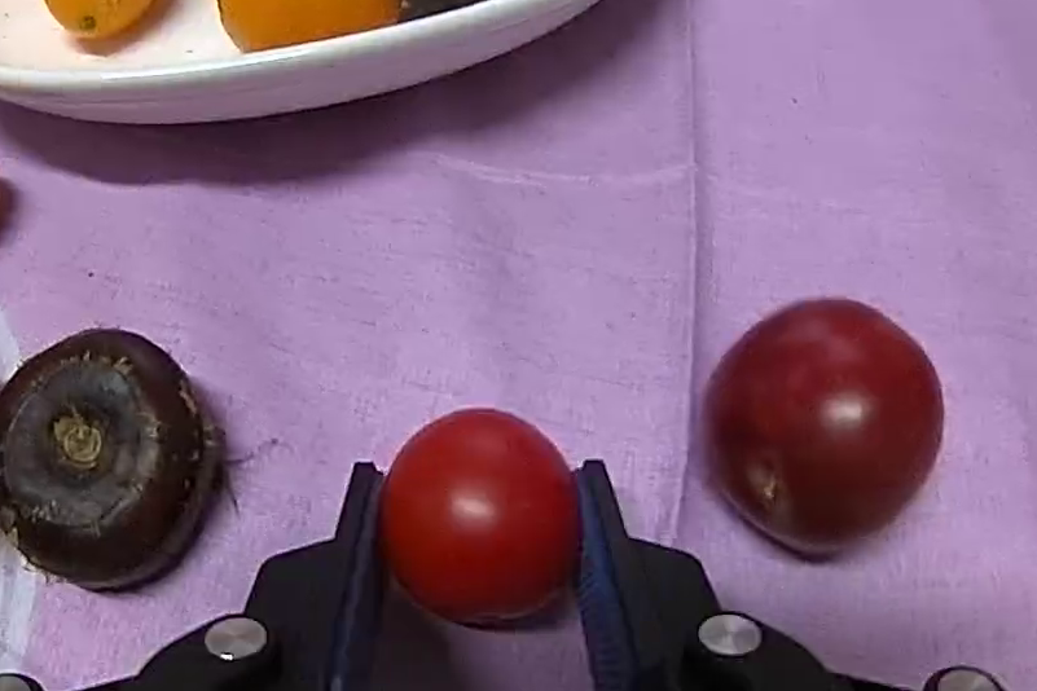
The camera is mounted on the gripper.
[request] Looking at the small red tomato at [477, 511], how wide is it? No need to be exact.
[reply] Around 27 millimeters.
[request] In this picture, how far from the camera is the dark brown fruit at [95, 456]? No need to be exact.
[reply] Around 112 millimeters.
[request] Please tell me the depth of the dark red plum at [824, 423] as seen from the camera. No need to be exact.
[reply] Around 103 millimeters.
